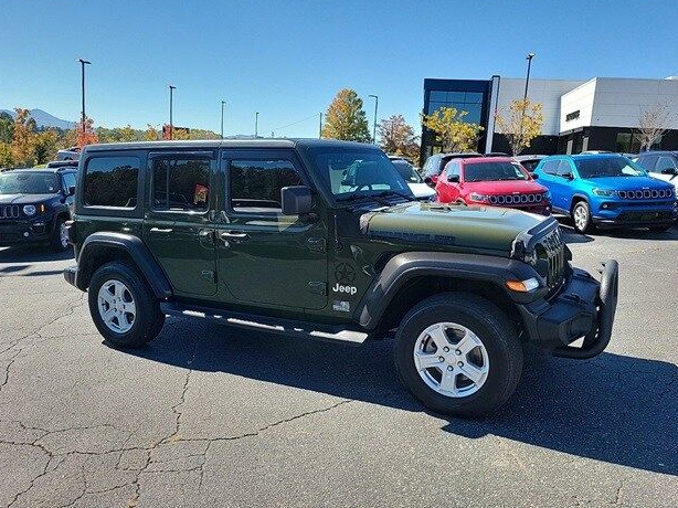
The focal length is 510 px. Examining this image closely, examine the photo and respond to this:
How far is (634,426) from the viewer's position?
10.8 ft

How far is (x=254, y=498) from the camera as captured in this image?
266 centimetres

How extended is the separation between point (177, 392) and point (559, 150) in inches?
1866

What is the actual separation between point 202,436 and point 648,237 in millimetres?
10630

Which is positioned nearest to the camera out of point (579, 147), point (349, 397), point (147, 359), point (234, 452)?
point (234, 452)

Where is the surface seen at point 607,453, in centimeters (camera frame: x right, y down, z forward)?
(158, 117, 300)

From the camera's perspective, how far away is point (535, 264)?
3.32 m

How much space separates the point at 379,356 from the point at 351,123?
197 ft

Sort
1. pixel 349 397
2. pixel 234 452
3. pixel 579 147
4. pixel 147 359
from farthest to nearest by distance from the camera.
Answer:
pixel 579 147, pixel 147 359, pixel 349 397, pixel 234 452

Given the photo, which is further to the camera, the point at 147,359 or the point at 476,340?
the point at 147,359

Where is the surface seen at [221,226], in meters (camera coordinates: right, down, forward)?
(-0.98, -0.23, 4.25)

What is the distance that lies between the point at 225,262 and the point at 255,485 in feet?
6.51

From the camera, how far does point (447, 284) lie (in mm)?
3565

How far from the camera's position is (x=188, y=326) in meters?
5.45

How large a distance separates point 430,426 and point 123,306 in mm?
3094

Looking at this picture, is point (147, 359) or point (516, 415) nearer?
point (516, 415)

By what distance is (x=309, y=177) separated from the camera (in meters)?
3.90

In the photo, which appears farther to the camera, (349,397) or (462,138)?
(462,138)

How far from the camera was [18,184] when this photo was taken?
10.7 metres

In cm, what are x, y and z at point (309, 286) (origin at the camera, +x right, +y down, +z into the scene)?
(-23, 25, 393)

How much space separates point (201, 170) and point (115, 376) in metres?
1.86

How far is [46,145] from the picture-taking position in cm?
4485

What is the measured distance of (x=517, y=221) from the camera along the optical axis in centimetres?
369
